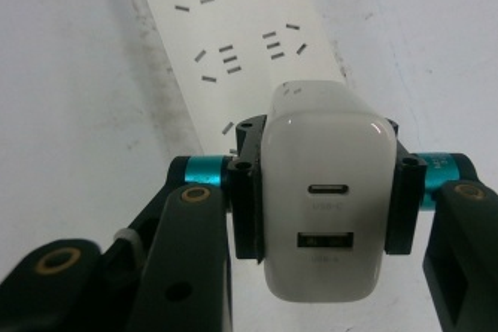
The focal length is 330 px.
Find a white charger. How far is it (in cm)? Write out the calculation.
Position in the image: (328, 139)
Edge pixels: (263, 191), (389, 191)
Span in pixels = 389 - 263 = 126 px
Actual span ~ 3.3 cm
Depth = focal length * actual span / span in pixels = 330 * 3.3 / 126 = 8.6 cm
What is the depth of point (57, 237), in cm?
18.1
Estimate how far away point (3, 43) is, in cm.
18.9
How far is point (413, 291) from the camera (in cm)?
20.4
